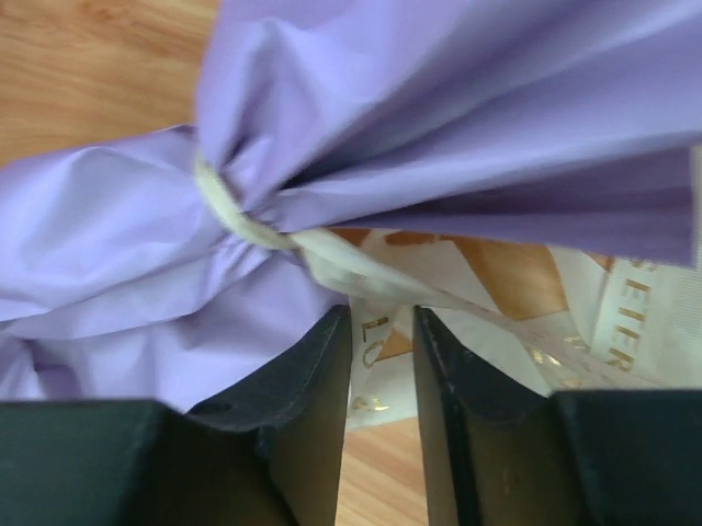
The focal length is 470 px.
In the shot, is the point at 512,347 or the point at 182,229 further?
the point at 512,347

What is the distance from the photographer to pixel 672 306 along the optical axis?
15.6 centimetres

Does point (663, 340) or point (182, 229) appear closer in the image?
point (182, 229)

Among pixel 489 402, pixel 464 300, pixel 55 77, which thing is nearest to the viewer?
pixel 489 402

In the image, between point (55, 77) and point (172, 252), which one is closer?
point (172, 252)

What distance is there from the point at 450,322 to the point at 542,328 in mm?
34

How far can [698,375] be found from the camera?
0.153m

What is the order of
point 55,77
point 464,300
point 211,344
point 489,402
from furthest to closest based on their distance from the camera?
point 55,77 → point 464,300 → point 211,344 → point 489,402

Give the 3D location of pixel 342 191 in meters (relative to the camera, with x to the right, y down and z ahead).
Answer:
(-0.002, -0.015, 0.100)

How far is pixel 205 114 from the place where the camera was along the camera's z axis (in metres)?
0.114

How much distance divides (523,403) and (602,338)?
0.114 meters

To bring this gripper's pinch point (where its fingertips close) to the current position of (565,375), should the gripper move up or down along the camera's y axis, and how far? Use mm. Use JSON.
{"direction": "down", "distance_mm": 24}

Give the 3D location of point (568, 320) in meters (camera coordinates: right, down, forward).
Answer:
(0.080, 0.021, 0.168)

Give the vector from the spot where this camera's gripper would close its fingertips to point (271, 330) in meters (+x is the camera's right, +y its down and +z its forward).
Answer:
(-0.031, 0.005, 0.006)

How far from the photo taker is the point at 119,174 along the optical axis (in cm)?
12.8

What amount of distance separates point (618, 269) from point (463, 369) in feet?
0.344

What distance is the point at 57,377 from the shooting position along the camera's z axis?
171 mm

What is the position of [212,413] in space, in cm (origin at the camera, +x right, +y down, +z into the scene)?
(-2.0, 2.2, 7.0)

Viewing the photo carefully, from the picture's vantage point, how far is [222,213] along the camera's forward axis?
12.0cm

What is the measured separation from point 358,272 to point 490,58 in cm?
6.5

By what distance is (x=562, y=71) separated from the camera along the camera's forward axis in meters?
0.081

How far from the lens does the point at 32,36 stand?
0.259 meters

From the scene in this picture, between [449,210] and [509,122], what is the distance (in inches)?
1.36

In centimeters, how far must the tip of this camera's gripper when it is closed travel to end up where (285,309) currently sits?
2.7

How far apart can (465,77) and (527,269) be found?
0.353ft

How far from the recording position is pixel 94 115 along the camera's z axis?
0.801 feet

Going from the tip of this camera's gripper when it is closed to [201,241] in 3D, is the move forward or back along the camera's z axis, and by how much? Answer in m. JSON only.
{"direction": "back", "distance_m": 0.019}
